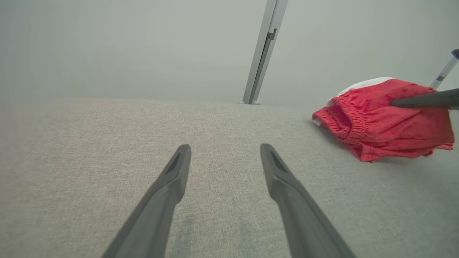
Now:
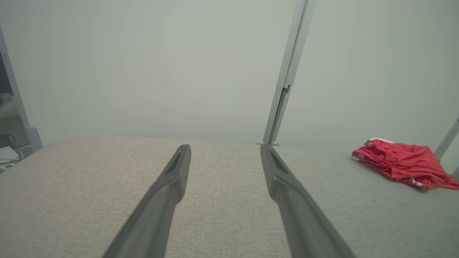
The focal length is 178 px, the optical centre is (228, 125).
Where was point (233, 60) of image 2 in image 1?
out of view
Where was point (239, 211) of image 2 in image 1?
[220, 206]
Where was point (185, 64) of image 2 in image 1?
out of view
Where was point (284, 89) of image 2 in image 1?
[269, 34]
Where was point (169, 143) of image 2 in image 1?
[114, 105]
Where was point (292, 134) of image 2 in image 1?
[275, 92]
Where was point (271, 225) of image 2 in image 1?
[271, 224]
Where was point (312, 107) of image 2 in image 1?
[300, 58]
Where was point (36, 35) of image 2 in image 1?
out of view
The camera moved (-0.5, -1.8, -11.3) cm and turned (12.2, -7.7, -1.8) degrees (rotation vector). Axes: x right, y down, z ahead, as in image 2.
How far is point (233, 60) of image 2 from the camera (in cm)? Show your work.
Same point in image 1: out of view, so can't triangulate
Depth by eye ≈ 61.8 cm
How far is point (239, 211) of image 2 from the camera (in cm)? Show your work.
Same point in image 1: (220, 206)
Lens distortion: small
Corrected for the turn = (220, 206) rotated by (-12.2, 7.7, 1.8) degrees = (241, 258)
Disparity in y = 258 - 211 = 47 px
Pixels from centre = 258 - 125 = 133 px
Depth = (focal length * move down - pixels from centre * move ahead) / disparity = (178 * (-1.8) - 133 * (-11.3)) / 47 = (-320.4 - (-1502.9)) / 47 = 1182.5 / 47 = 25.2 cm
